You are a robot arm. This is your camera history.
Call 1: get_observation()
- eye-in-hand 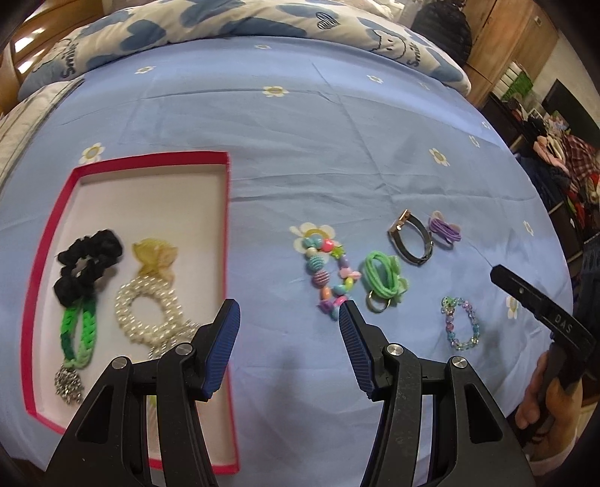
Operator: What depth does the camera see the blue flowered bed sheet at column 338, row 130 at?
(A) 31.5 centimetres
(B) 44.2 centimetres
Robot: (A) 31.5 centimetres
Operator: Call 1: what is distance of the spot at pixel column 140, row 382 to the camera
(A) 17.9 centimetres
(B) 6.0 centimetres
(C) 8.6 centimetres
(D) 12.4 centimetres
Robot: (B) 6.0 centimetres
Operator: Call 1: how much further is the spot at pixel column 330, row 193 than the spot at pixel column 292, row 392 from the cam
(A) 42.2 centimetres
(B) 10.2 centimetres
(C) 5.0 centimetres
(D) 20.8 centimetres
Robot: (B) 10.2 centimetres
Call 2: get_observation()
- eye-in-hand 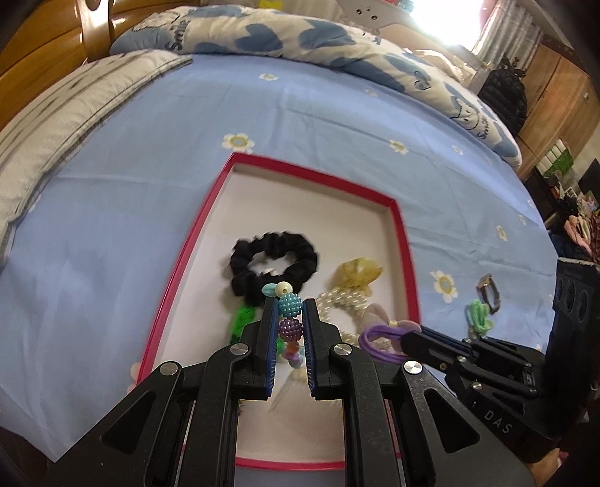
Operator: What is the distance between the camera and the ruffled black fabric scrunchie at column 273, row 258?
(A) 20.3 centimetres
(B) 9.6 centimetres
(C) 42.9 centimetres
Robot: (A) 20.3 centimetres
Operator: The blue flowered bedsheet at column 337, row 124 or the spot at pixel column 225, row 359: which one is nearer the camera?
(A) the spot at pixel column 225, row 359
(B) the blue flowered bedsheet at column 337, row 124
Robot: (A) the spot at pixel column 225, row 359
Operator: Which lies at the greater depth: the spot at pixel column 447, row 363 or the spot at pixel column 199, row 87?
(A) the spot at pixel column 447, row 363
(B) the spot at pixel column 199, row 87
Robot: (B) the spot at pixel column 199, row 87
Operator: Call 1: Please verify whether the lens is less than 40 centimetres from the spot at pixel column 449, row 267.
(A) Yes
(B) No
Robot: (A) Yes
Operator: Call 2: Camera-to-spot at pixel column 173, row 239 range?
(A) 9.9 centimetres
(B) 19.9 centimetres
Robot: (B) 19.9 centimetres
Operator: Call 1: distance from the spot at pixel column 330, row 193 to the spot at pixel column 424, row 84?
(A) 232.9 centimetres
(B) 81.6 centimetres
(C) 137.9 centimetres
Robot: (B) 81.6 centimetres
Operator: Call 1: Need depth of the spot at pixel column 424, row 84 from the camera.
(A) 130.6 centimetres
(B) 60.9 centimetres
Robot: (B) 60.9 centimetres
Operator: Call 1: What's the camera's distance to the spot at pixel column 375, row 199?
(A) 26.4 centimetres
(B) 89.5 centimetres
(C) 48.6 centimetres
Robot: (A) 26.4 centimetres
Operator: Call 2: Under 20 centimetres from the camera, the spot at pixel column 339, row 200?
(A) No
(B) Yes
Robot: (A) No
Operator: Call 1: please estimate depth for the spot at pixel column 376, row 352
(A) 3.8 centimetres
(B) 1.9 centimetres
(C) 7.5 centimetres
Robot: (C) 7.5 centimetres
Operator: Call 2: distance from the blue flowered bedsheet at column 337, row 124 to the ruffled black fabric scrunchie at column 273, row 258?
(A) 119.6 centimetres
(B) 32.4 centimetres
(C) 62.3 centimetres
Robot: (B) 32.4 centimetres
